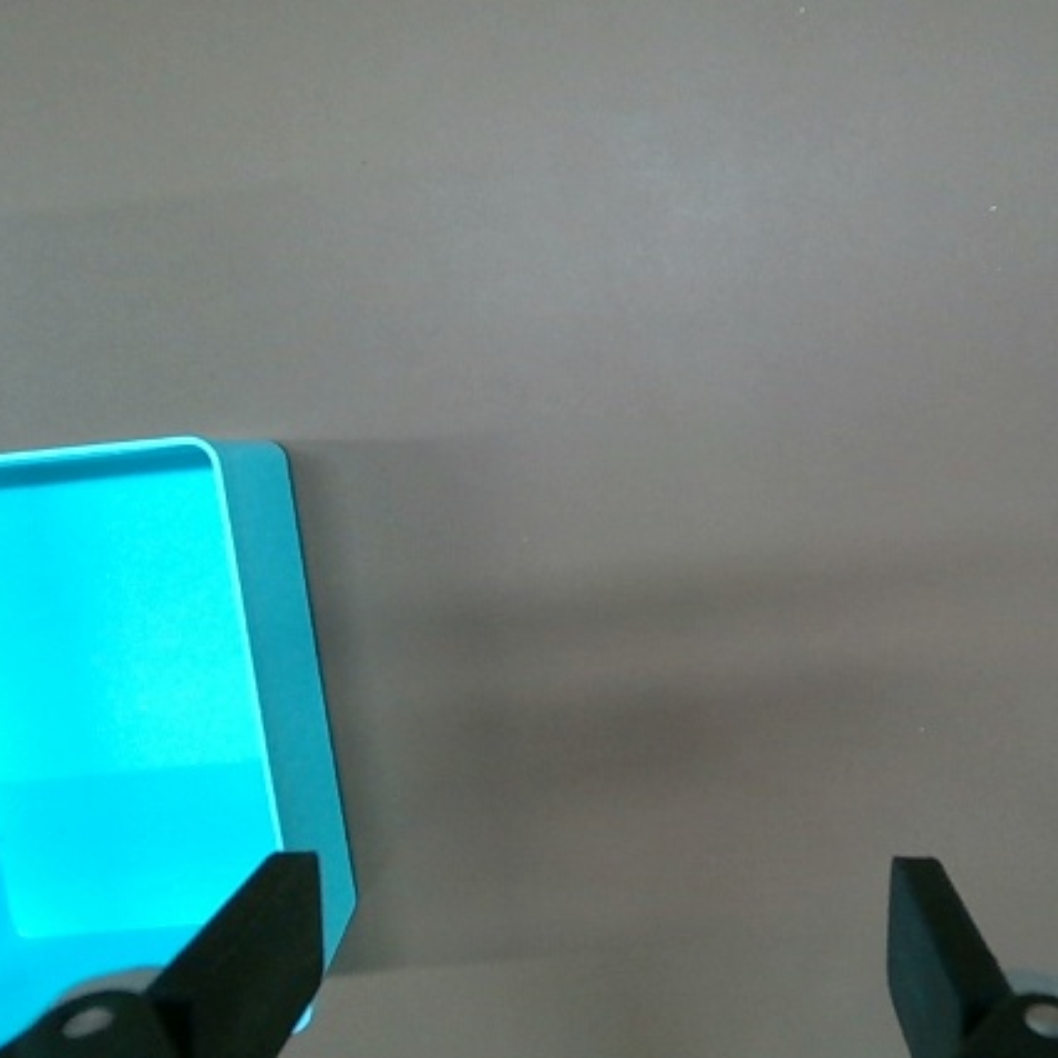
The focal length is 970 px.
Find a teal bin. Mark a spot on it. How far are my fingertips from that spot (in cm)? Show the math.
Where the fingertips would meet: at (610, 873), depth ~ 16.4 cm
Teal bin: at (98, 711), depth ~ 59.4 cm
Ahead = object depth - fingertip depth = 59.4 - 16.4 = 43.0 cm
Right of the fingertips ~ -34.6 cm
Down from the fingertips ~ 6.3 cm
Distance = sqrt(ahead**2 + right**2 + down**2) = sqrt(43.0**2 + (-34.6)**2 + 6.3**2) = 55.6 cm
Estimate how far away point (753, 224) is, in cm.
54.1
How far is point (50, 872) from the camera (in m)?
0.613
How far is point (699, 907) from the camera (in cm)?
61.1
